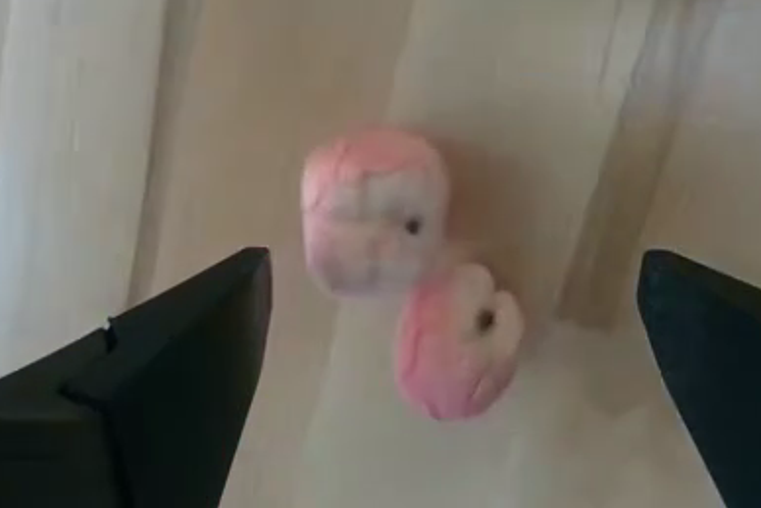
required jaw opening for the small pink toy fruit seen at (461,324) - 2.5 centimetres.
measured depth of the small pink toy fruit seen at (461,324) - 12.8 centimetres.
